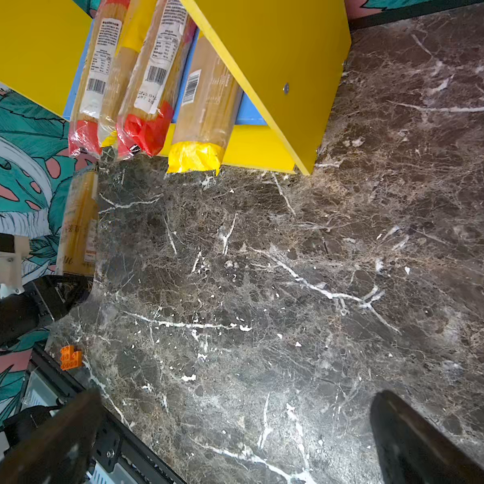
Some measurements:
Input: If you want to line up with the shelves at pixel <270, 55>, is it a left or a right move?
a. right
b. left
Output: a. right
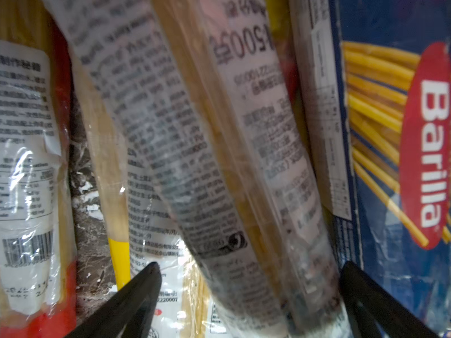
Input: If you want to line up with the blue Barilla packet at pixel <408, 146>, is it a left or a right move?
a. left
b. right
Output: b. right
